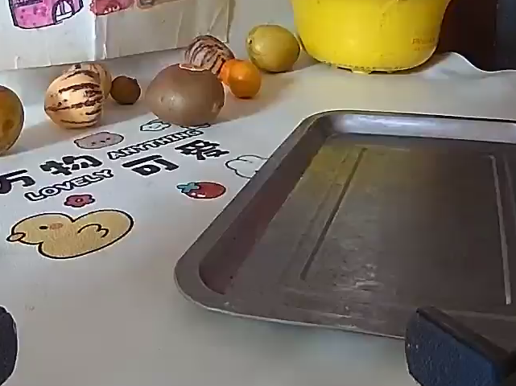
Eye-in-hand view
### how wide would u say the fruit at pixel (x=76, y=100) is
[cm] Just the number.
4.9

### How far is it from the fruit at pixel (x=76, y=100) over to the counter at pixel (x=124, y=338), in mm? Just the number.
274

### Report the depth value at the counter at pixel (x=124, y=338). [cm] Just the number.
24.8

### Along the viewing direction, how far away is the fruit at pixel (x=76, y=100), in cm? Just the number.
48.0

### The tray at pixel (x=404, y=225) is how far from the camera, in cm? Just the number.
33.1

